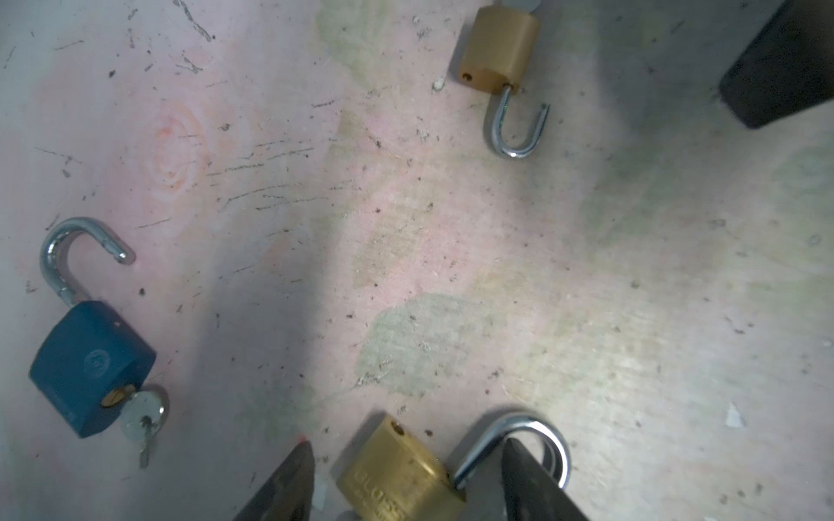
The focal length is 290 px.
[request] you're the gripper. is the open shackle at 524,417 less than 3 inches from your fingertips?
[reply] Yes
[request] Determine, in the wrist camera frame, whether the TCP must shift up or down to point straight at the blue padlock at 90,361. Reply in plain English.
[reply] In the camera picture, the vertical way to aim at the blue padlock at 90,361 is up.
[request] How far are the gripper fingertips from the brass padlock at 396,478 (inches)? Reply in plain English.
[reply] The brass padlock at 396,478 lies roughly 0.3 inches from the fingertips.
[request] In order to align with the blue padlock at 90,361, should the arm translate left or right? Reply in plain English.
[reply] The side of the gripper that the blue padlock at 90,361 is on is the left.
